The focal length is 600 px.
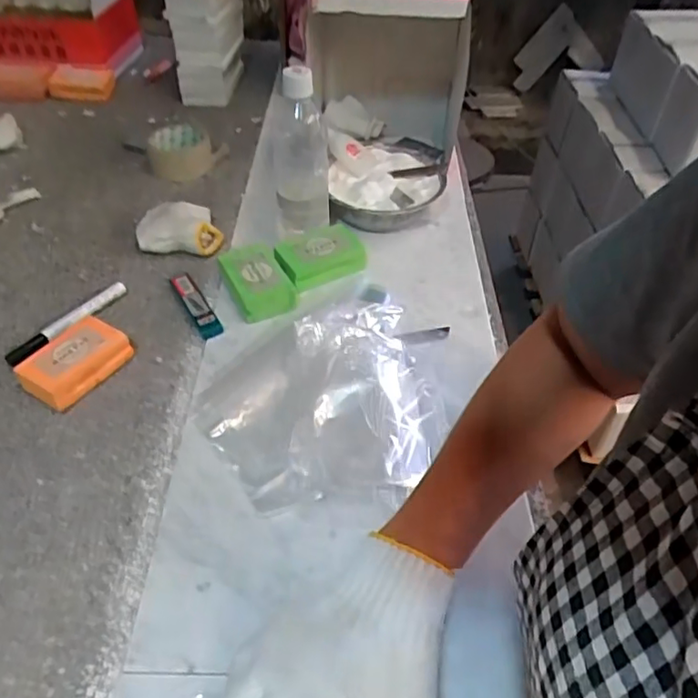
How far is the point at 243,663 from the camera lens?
34.1 cm

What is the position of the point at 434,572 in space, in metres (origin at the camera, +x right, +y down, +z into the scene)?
(0.049, 0.129, 0.349)

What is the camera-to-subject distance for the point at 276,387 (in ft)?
1.873

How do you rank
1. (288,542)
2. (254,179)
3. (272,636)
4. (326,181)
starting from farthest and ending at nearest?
(254,179) → (326,181) → (288,542) → (272,636)

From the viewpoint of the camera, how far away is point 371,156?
82.5 centimetres

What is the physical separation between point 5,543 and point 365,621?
1.075 feet

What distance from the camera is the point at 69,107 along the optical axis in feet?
3.430

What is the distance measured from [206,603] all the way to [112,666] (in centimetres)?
7.4

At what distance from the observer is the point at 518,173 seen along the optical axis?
2.572 metres

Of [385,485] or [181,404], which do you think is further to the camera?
[181,404]

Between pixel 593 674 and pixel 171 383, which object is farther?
pixel 171 383

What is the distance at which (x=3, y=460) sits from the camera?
552 mm

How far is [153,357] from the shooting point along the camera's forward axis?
638 mm

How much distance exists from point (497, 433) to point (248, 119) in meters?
0.835

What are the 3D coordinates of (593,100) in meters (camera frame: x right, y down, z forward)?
(0.647, -0.657, 1.598)

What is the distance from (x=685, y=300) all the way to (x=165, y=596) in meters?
0.403

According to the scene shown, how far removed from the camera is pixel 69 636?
0.444m

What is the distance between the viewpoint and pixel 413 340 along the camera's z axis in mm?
626

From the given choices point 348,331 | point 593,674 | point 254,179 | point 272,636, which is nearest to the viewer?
point 593,674

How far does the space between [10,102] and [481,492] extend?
1091 mm

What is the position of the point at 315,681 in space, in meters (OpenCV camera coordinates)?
(-0.017, 0.173, 0.314)

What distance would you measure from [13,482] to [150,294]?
10.24 inches

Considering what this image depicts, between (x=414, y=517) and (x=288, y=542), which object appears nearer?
(x=414, y=517)
